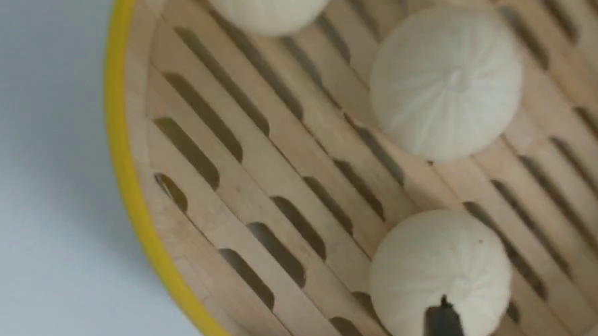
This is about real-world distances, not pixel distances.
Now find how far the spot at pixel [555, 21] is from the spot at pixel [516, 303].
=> Just about 122 mm.
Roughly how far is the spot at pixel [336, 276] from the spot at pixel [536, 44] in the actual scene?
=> My estimate is 132 mm.
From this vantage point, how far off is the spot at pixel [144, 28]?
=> The depth is 235 mm.
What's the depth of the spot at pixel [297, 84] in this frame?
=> 264 mm.
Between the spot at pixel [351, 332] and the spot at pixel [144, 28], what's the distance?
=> About 148 mm, straight-line.
